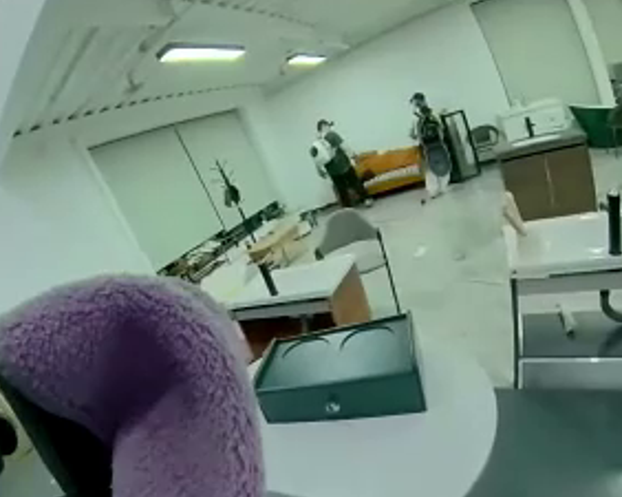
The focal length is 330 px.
Prompt: Depth-wise, how much farther is the point at column 254, row 347 than the table at column 415, row 442? Round it.
Response: roughly 1.4 m

Prompt: Camera distance of the box at column 340, row 372? Round it.
Response: roughly 0.5 m

Prompt: From the camera's point of view, which is nearer: the point at column 168, row 398 or the point at column 157, row 98?
Response: the point at column 168, row 398

Prompt: The point at column 360, row 202 — depth? Round it.
Response: roughly 6.1 m

Prompt: What distance is the point at column 283, row 175 from the camera at? Round it.
Response: roughly 6.6 m

Prompt: Can you tell me which is farther away, the point at column 384, row 257 or the point at column 122, row 135?
Response: the point at column 122, row 135

Prompt: Can you estimate how far the box at column 340, row 372 is from the point at column 384, row 257? Round it.
Response: roughly 2.1 m

